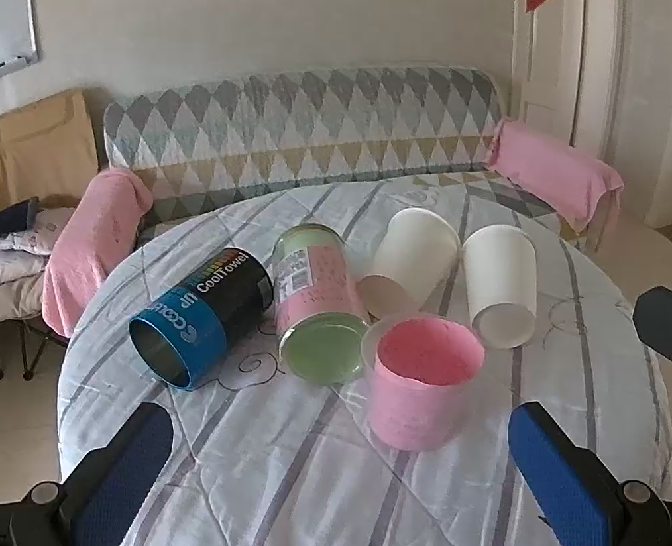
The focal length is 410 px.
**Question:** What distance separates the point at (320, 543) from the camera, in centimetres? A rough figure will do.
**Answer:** Maybe 18 cm.

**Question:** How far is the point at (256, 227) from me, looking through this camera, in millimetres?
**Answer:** About 487 mm from the camera.

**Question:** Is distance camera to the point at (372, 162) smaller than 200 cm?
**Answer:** Yes

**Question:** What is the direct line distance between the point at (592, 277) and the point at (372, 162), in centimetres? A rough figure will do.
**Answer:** Just about 119 cm.

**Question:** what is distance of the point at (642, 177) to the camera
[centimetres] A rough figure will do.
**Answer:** Around 199 cm.

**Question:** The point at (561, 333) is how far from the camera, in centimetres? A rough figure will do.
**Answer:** 31 cm.

